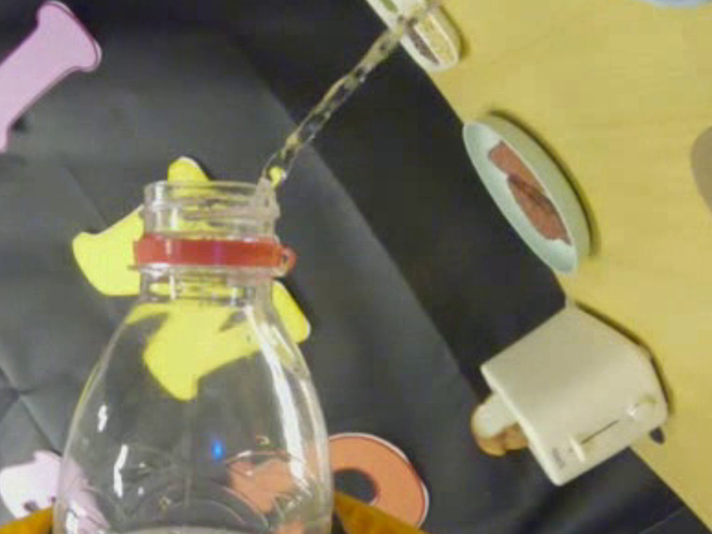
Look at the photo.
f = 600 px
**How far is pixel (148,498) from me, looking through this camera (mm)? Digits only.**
95

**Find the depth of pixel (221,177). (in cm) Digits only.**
84.9

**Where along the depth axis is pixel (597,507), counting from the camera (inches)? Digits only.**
36.2

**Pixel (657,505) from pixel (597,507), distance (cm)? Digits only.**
13.1

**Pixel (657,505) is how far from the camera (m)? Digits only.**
0.913

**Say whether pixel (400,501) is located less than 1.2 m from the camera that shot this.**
yes

